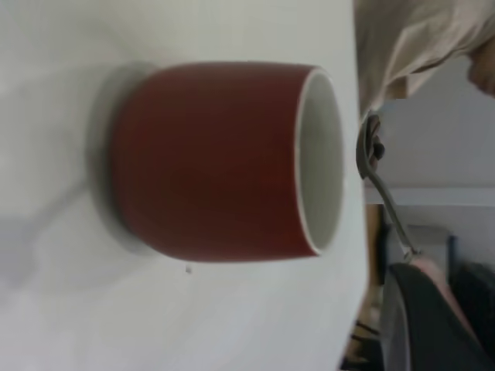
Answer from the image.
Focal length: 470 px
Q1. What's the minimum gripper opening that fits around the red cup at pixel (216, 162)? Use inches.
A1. ~4.6 inches.

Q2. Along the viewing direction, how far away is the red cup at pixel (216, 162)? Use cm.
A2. ~18.7 centimeters.

